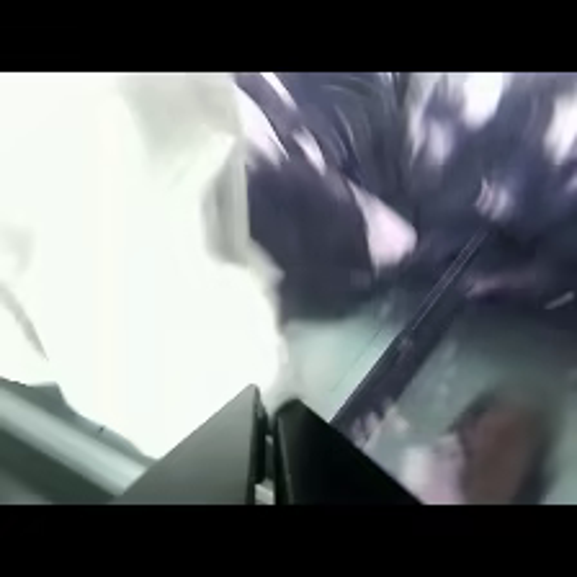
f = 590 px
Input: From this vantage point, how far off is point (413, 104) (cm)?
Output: 16.7 cm
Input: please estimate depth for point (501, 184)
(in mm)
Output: 167 mm
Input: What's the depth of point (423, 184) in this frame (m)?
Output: 0.181 m
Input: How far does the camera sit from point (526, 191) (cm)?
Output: 16.5 cm
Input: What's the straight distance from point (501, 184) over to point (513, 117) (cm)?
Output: 1.9 cm
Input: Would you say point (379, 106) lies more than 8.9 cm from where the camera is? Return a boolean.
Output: True
